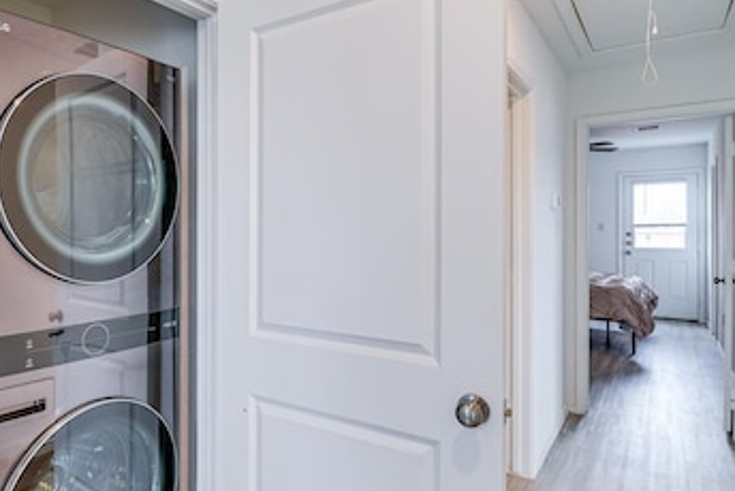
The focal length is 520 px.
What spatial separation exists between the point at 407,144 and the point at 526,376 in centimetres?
201

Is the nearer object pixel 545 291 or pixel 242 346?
pixel 242 346

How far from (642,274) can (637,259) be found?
233 millimetres

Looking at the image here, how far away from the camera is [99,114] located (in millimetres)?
1350

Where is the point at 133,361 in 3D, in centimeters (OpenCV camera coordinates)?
(-70, 35, 143)

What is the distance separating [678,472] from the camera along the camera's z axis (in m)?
3.10

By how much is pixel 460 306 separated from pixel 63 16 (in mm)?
2142

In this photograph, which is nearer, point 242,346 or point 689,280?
point 242,346

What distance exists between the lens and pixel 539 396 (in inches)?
121

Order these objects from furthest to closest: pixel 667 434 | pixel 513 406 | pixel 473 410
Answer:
pixel 667 434, pixel 513 406, pixel 473 410

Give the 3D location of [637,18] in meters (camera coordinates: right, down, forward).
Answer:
(1.39, -1.19, 3.20)

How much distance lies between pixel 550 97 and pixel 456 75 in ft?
8.52

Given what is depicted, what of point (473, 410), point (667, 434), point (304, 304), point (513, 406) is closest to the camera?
point (473, 410)

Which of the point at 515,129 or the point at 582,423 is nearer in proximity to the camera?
the point at 515,129

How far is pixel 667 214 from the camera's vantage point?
27.9 feet

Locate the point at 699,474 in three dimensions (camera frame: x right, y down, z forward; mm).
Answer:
(1759, 1270, 3079)

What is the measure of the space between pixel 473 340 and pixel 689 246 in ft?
27.6

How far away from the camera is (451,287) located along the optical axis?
1164 millimetres

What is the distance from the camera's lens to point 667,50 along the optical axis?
377 centimetres

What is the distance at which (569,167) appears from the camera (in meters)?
4.06

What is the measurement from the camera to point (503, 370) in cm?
112

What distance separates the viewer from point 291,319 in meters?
1.38

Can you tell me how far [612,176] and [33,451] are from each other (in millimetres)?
8927
